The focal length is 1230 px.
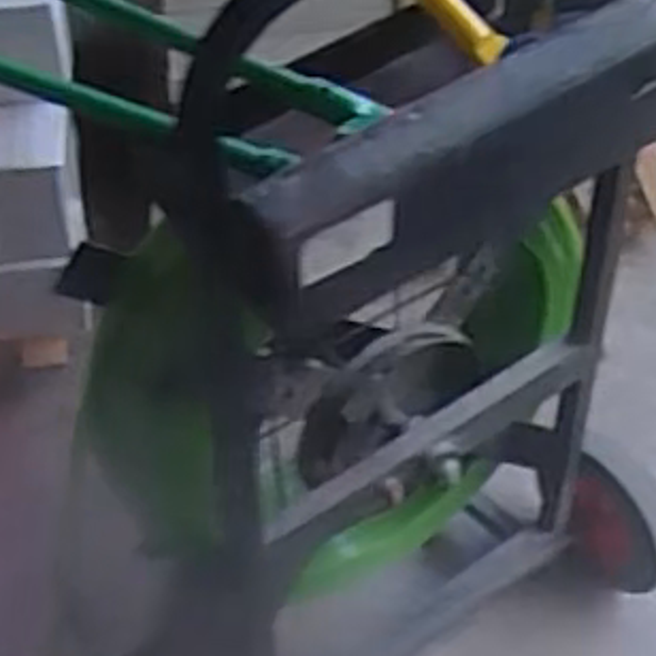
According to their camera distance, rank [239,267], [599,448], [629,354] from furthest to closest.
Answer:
[629,354]
[599,448]
[239,267]

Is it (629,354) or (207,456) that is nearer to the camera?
(207,456)

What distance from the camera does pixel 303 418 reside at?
1.14m

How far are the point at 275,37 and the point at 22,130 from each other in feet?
2.23

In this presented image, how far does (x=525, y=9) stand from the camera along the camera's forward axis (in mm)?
1068

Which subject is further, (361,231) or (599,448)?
(599,448)

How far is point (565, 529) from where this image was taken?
1513 millimetres

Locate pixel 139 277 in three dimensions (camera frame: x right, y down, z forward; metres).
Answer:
(-0.170, -0.045, 1.100)

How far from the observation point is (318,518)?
3.839ft

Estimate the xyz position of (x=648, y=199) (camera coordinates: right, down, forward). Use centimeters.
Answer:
(49.6, -20.3, 195.9)

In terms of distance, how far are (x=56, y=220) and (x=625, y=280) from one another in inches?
33.48

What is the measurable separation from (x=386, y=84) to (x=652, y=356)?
966mm

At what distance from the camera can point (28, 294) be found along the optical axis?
66.16 inches

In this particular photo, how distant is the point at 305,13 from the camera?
41.05 inches

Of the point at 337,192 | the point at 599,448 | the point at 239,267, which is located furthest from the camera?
the point at 599,448

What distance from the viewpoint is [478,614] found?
152.5cm

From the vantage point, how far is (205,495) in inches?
46.10

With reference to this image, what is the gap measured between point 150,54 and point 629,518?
93.0 centimetres

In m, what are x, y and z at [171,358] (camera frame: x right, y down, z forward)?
(-0.142, 0.028, 1.115)

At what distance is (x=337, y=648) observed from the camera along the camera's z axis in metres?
1.49

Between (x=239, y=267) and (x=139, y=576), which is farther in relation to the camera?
(x=139, y=576)

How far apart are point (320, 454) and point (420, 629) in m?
0.43

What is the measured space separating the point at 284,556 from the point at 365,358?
0.673ft
